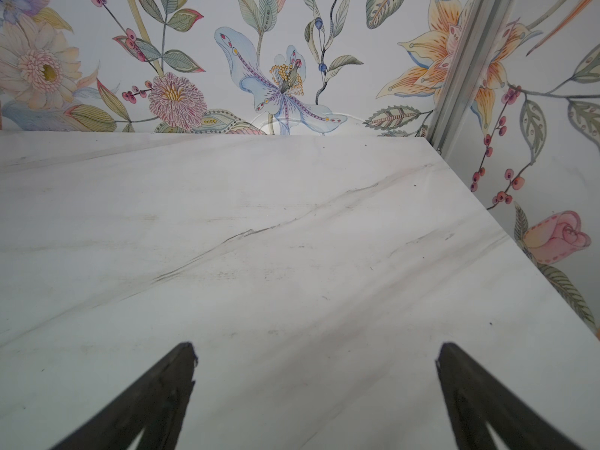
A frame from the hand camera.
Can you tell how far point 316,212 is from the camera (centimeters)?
about 28.7cm

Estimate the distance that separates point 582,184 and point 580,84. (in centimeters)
about 9.8cm

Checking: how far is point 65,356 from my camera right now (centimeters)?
about 18.3cm

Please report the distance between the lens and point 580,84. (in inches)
about 9.5in

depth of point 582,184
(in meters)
about 0.242m

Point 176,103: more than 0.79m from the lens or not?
no

